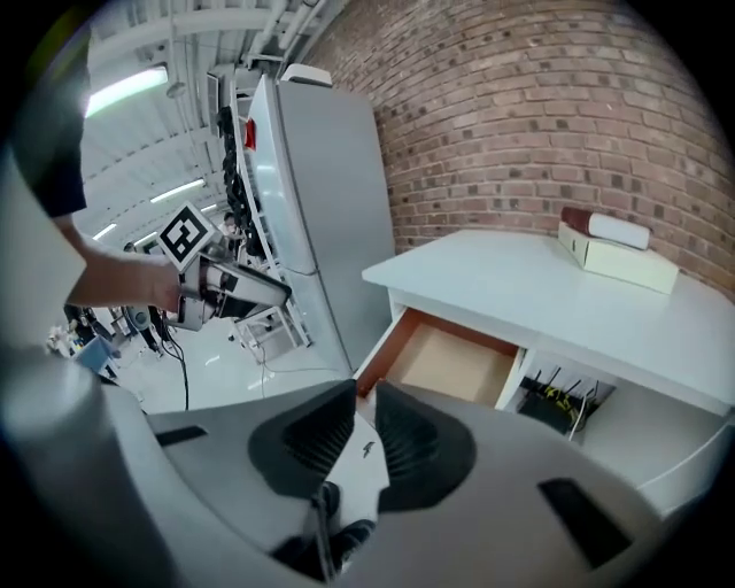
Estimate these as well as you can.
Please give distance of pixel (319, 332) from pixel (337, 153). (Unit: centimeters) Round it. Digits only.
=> 91
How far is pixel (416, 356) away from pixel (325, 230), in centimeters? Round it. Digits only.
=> 58
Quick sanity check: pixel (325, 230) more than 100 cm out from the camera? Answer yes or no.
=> no
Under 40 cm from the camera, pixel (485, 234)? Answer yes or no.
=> no
